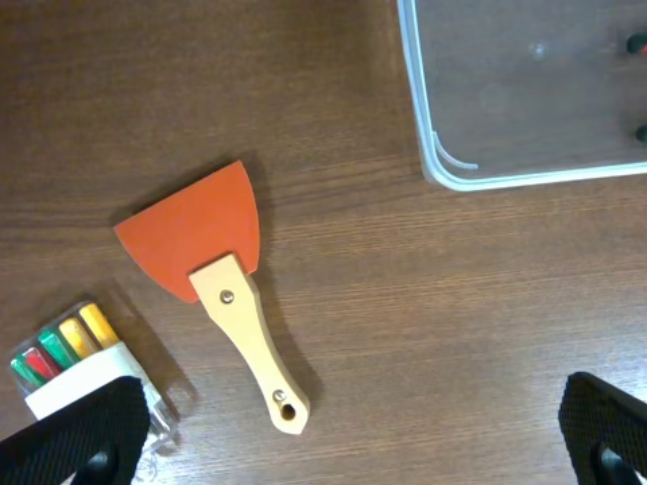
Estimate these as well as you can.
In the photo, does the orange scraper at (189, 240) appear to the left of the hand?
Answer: yes
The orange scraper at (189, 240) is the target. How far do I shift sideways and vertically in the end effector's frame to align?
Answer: 11.2 cm to the left and 5.5 cm down
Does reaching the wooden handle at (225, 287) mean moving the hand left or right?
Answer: left
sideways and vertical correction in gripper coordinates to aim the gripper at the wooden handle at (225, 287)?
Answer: 8.7 cm to the left and 8.2 cm down
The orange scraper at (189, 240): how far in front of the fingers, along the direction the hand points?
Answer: 19.2 cm
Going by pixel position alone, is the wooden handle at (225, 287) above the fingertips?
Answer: yes
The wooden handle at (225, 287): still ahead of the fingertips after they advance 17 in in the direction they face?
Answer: no
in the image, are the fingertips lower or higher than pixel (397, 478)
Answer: higher
